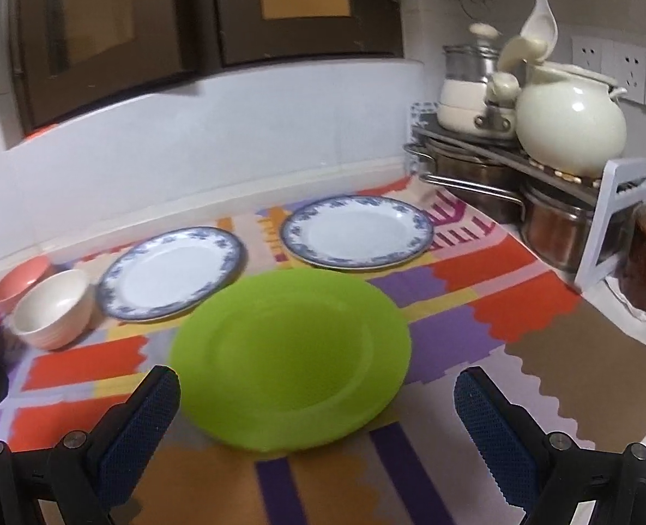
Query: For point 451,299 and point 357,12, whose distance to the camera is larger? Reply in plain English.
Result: Point 357,12 is the farther one.
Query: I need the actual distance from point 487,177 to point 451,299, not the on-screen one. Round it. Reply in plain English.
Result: Roughly 0.22 m in a straight line.
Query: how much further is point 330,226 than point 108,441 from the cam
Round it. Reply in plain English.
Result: It's 0.44 m deeper.
